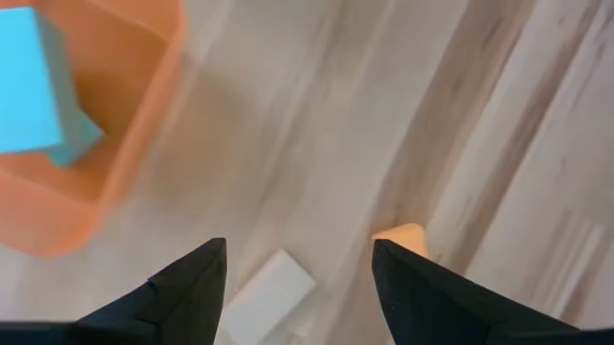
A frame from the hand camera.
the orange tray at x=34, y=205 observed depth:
20 centimetres
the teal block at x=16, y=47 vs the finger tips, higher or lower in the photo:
higher
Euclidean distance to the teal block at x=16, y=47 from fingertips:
15 centimetres
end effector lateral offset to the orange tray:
left 15 centimetres
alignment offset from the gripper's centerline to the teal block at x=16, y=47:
left 12 centimetres; up 7 centimetres
